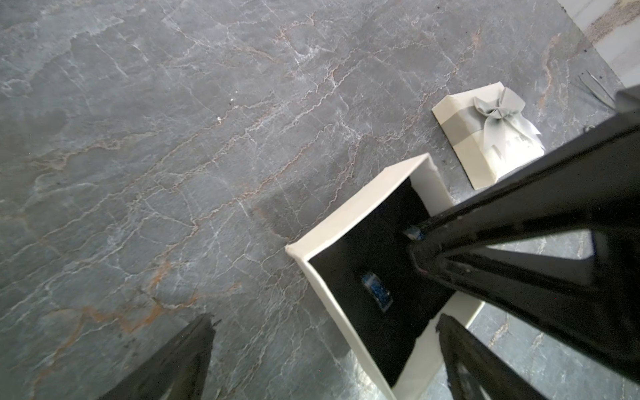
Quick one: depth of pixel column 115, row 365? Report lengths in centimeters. 9.5
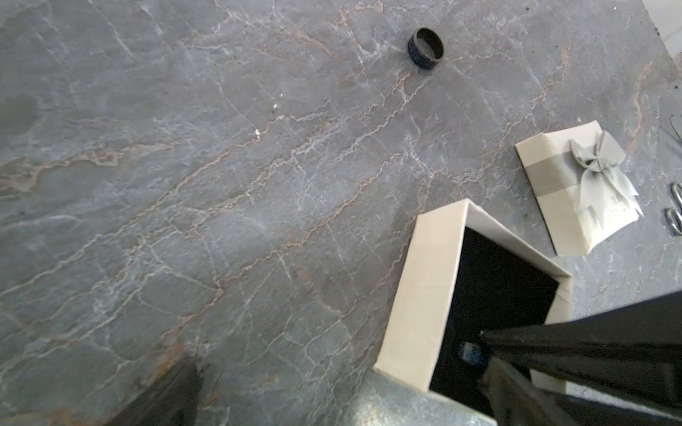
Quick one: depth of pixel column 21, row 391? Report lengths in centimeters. 8.3
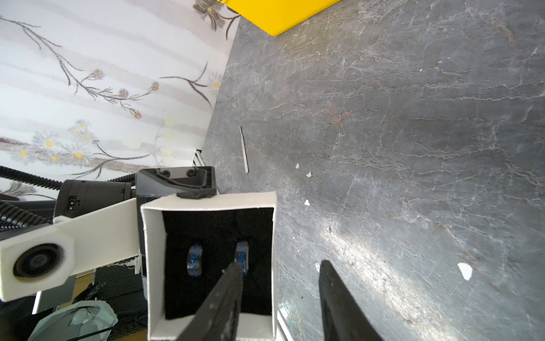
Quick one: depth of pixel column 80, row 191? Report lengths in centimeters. 20.2
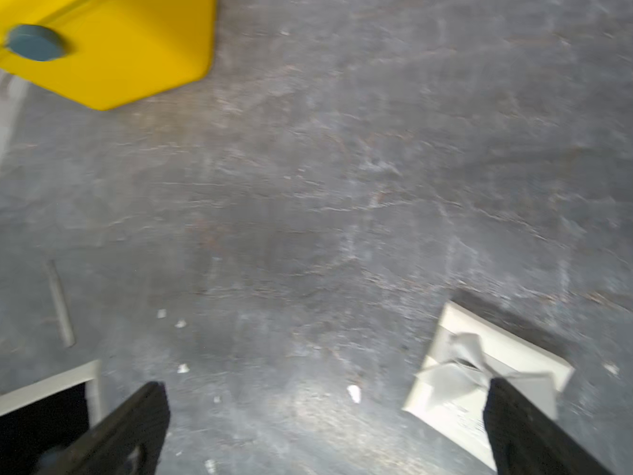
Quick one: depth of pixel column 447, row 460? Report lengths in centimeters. 22.5
